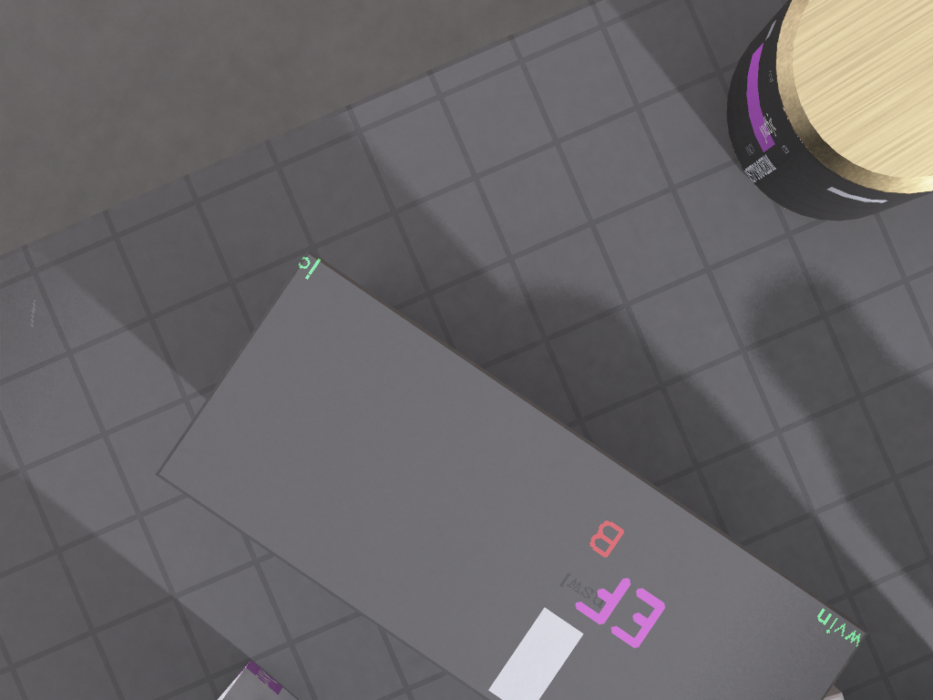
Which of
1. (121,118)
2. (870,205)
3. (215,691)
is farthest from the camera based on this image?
(121,118)

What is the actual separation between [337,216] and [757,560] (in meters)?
0.249

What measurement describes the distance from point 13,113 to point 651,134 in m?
0.799

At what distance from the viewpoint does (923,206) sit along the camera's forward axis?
0.640 metres

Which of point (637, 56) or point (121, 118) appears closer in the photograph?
point (637, 56)

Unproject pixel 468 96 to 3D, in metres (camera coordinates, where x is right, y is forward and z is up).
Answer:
(0.001, 0.641, 0.087)

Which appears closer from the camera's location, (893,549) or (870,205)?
(870,205)

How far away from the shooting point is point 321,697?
2.096 feet

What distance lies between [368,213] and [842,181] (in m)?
0.173

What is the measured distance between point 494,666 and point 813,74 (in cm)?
20.0

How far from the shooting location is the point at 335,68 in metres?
1.335

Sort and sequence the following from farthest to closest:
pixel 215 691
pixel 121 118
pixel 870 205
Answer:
pixel 121 118 > pixel 215 691 > pixel 870 205

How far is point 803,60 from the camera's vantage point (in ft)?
1.741

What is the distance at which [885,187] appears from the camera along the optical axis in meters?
0.533

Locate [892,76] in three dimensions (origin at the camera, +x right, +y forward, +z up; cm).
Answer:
(12.0, 53.1, 7.7)

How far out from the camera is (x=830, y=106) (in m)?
0.530

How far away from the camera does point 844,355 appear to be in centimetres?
64.0

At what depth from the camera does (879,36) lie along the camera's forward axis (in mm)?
531

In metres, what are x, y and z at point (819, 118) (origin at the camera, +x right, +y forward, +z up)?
(0.100, 0.530, 0.065)

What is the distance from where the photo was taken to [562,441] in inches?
17.29

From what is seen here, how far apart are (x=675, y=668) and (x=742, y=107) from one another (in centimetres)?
22.6

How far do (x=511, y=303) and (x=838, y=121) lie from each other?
0.150m
